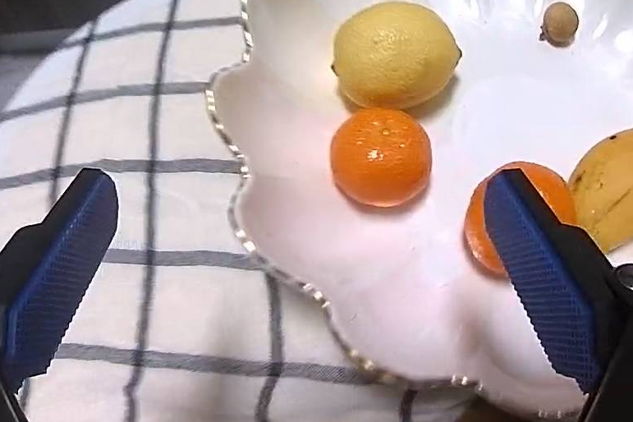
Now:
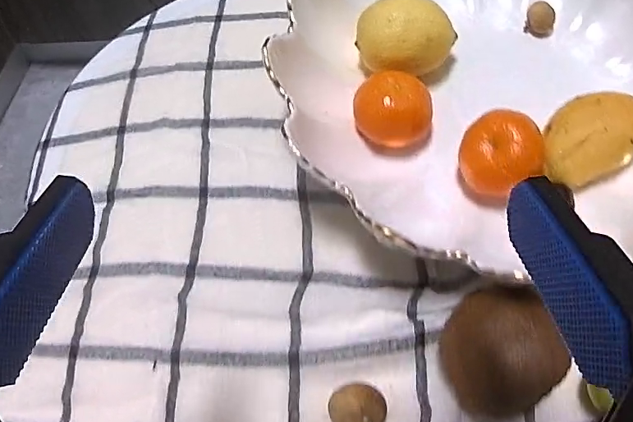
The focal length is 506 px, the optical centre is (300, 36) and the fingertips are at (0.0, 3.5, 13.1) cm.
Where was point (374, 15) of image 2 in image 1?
[356, 32]
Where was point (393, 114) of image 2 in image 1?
[381, 170]
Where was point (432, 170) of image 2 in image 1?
[431, 236]
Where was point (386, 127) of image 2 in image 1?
[372, 185]
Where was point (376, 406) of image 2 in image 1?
out of view
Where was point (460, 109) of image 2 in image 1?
[464, 148]
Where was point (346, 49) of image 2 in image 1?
[320, 72]
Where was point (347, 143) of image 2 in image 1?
[322, 204]
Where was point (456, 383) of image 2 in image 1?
out of view
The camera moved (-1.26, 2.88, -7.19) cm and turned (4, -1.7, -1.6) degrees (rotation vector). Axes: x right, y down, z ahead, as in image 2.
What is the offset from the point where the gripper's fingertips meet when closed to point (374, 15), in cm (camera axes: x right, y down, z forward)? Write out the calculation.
Match in image 1: (356, 32)
Lens distortion: small
Without the rotation = (356, 32) rotated by (-4, 1.7, 1.6) degrees = (371, 69)
Shift in y = 69 − 15 = 54 px
Pixels from centre = 69 − 36 = 33 px
Depth = (focal length × move down − pixels from centre × move ahead) / shift = (506 × 2.88 − 33 × (-7.19)) / 54 = (1457.28 − (-237.27)) / 54 = 1694.55 / 54 = 31.4 cm
Right of the camera = (x − centre x) × depth / focal length = (374 − 300) × 31.4 / 506 = 4.6 cm
Down from the camera = (y − centre y) × depth / focal length = (15 − 36) × 31.4 / 506 = -1.3 cm
Offset = (right, down, depth) − fingertips = (4.6, -1.3, 31.4) − (0.0, 3.5, 13.1) = (4.6, -4.8, 18.3) cm
Between the fingers? no
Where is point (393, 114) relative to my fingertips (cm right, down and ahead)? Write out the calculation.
Match in image 1: (381, 170)
Lens distortion: small
Without the rotation = (381, 170) rotated by (-4, 1.7, 1.6) degrees = (394, 212)
Shift in y = 212 − 114 = 98 px
Pixels from centre = 212 − 36 = 176 px
Depth = (focal length × move down − pixels from centre × move ahead) / shift = (506 × 2.88 − 176 × (-7.19)) / 98 = (1457.28 − (-1265.44)) / 98 = 2722.72 / 98 = 27.8 cm
Right of the camera = (x − centre x) × depth / focal length = (393 − 300) × 27.8 / 506 = 5.1 cm
Down from the camera = (y − centre y) × depth / focal length = (114 − 36) × 27.8 / 506 = 4.3 cm
Offset = (right, down, depth) − fingertips = (5.1, 4.3, 27.8) − (0.0, 3.5, 13.1) = (5.1, 0.8, 14.7) cm
Between the fingers? no
